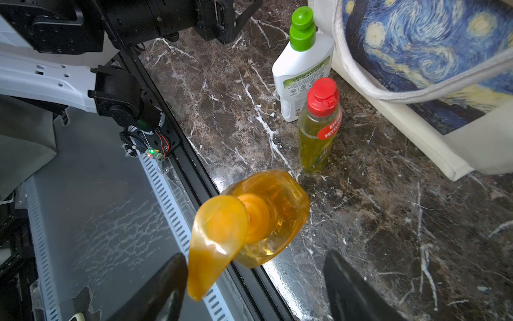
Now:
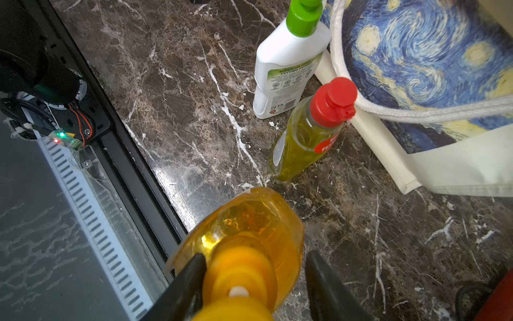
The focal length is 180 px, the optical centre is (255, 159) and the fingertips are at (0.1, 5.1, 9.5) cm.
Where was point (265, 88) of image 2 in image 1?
[285, 95]
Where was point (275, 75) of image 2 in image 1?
[290, 83]
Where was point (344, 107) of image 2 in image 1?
[326, 98]
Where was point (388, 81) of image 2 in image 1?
[401, 67]
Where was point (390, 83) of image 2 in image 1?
[404, 69]
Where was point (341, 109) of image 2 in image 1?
[324, 101]
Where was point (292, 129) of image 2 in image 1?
[300, 124]
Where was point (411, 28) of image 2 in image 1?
[411, 16]
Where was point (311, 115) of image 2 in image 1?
[308, 110]
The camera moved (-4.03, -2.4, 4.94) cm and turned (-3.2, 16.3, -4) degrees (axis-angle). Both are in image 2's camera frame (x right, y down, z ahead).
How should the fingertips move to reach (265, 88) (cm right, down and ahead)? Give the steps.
Same point in image 1: (285, 95)
Lens distortion: small
With the camera's turn undone = (285, 95) rotated by (3.2, -16.3, 4) degrees = (238, 85)
Disparity in x = 238 − 265 = -27 px
Pixels from centre = 238 − 255 = -17 px
Depth = (focal length × move right − pixels from centre × move ahead) ÷ disparity = (180 × (-4.03) − (-17) × 4.94) ÷ (-27) = (-725.4 − (-83.98)) ÷ (-27) = -641.42 ÷ (-27) = 23.8 cm
Right of the camera ≈ 1.3 cm
Down from the camera ≈ -8.7 cm
From the fingertips = (right, down, depth) − fingertips = (1.3, -8.7, 23.8) − (0.1, 5.1, 9.5) = (1.2, -13.8, 14.3) cm
Between the fingers? no
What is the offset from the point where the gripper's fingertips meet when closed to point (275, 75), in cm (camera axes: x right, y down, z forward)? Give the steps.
Same point in image 1: (290, 83)
Lens distortion: small
With the camera's turn undone = (290, 83) rotated by (3.2, -16.3, 4) degrees = (244, 73)
Disparity in x = 244 − 275 = -31 px
Pixels from centre = 244 − 255 = -11 px
Depth = (focal length × move right − pixels from centre × move ahead) ÷ disparity = (180 × (-4.03) − (-11) × 4.94) ÷ (-31) = (-725.4 − (-54.34)) ÷ (-31) = -671.06 ÷ (-31) = 21.6 cm
Right of the camera ≈ 2.4 cm
Down from the camera ≈ -9.4 cm
From the fingertips = (right, down, depth) − fingertips = (2.4, -9.4, 21.6) − (0.1, 5.1, 9.5) = (2.3, -14.5, 12.1) cm
Between the fingers? no
